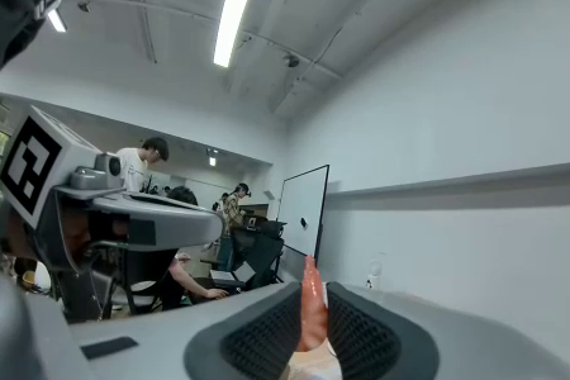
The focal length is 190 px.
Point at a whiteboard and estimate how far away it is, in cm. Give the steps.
Location: (304, 191)
Opposite edges: (296, 250), (306, 173)
Size in pixels = sqrt((306 - 296)^2 + (250 - 173)^2) = 78 px
Physical size: about 85.8 cm
Distance from the camera = focal length * physical size / size in pixels = 190 * 85.8 / 78 = 209.0 cm
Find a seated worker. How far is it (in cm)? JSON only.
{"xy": [180, 281], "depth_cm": 101.9}
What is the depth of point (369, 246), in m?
1.525
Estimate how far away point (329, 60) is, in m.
2.008
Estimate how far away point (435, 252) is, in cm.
101.8
